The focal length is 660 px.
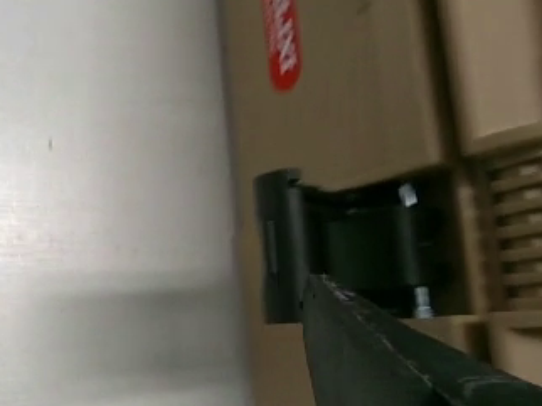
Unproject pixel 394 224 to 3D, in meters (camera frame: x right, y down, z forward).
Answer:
(0.039, 0.007, 0.224)

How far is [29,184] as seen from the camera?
315 mm

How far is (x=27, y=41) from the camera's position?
32.8 cm

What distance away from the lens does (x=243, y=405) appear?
0.36 metres

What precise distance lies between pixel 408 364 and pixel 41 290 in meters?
0.25

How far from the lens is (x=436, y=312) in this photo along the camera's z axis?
8.81 inches

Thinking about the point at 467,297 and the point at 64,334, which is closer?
the point at 467,297

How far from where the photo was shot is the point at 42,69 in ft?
1.08

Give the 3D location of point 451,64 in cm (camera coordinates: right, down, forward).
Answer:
(5.9, -4.6, 23.2)

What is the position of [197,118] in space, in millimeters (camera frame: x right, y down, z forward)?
(-43, -49, 381)

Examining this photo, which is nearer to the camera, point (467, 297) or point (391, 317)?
point (391, 317)

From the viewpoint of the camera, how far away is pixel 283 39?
31.3 cm

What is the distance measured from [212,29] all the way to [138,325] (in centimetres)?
18.2

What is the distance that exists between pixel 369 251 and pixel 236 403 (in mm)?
171

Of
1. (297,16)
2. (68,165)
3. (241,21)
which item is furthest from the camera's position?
(241,21)

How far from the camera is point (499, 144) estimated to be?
0.704 ft

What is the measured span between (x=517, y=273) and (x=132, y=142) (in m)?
0.21

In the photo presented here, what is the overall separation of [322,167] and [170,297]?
119 mm

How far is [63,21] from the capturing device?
0.34 metres

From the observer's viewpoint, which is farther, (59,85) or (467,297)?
(59,85)

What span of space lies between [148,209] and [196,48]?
0.10 meters

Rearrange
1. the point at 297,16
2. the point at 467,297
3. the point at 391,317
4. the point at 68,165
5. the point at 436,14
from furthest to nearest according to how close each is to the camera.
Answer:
the point at 68,165 > the point at 297,16 > the point at 436,14 > the point at 467,297 > the point at 391,317

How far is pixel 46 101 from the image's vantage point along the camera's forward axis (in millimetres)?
329
